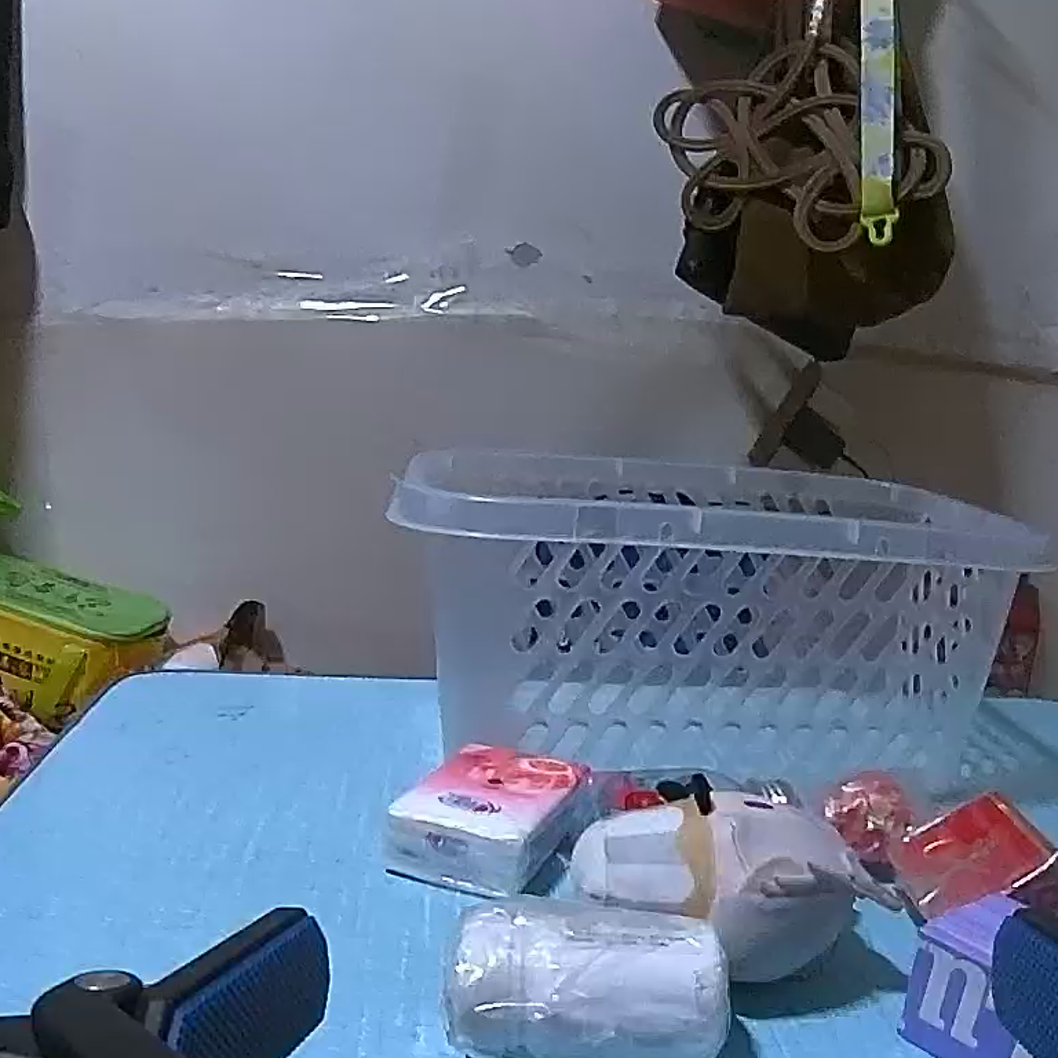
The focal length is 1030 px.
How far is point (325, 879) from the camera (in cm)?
34.5
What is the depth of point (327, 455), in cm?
114.1
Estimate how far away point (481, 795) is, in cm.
36.0
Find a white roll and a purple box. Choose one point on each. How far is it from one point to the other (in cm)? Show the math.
White roll: pixel (555, 984), depth ≈ 24.3 cm
Purple box: pixel (952, 1021), depth ≈ 27.3 cm
Offset in the image plane ≈ 11.1 cm
Depth offset = 27.3 - 24.3 = 3.0 cm
Total distance = √(offset in the image plane² + depth offset²) = √(11.1² + 3.0²) = 11.5 cm
